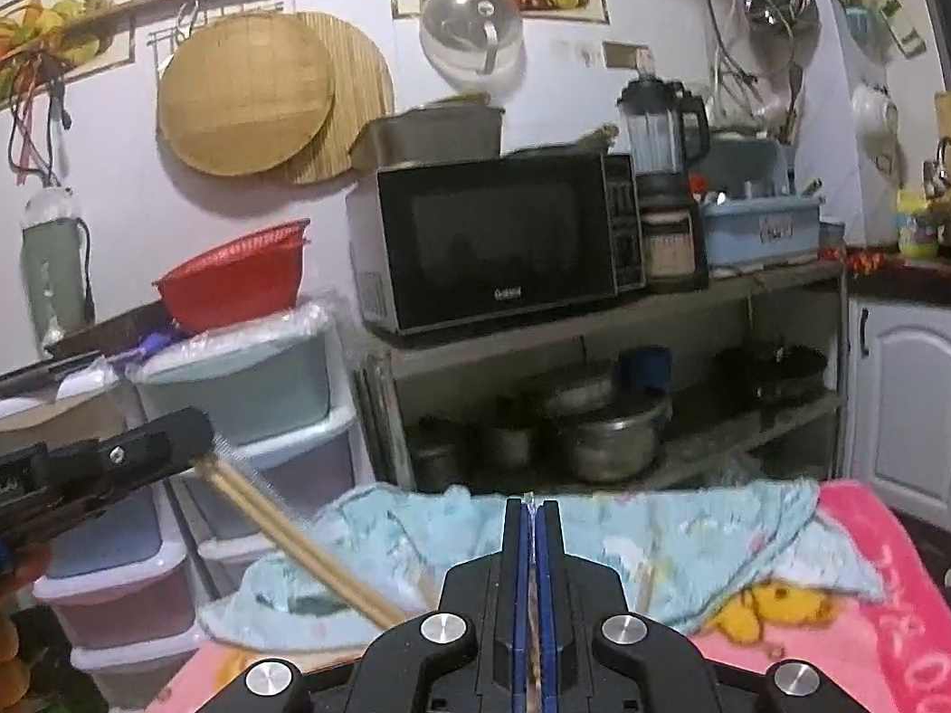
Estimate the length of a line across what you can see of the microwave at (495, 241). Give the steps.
Physical size ≈ 25.8 cm
Edge pixels: (485, 160), (505, 318)
Size in the image = √((505 − 485)² + (318 − 160)²) = 159 px
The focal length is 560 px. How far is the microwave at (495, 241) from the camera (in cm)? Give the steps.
Distance from the camera = focal length × physical size ÷ size in the image = 560 × 25.8 ÷ 159 = 90.9 cm
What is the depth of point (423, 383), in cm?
123.2
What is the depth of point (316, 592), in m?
0.554
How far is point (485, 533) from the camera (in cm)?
60.5
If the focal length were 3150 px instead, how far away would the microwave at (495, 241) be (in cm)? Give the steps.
Distance from the camera = focal length × physical size ÷ size in the image = 3150 × 25.8 ÷ 159 = 511.1 cm
